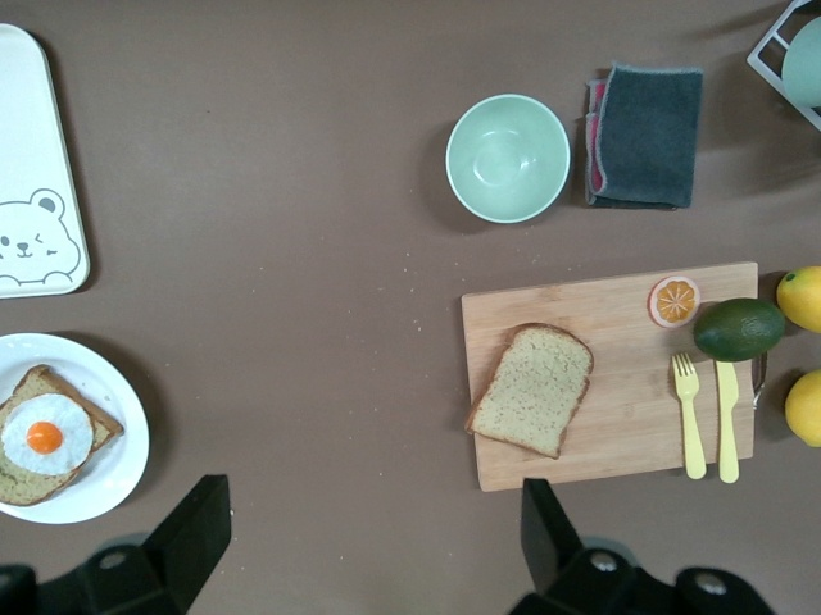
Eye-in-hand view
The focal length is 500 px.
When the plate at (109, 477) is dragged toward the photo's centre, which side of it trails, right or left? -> left
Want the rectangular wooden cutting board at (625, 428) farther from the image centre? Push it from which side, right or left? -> left
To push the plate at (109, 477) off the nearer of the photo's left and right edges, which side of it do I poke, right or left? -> right
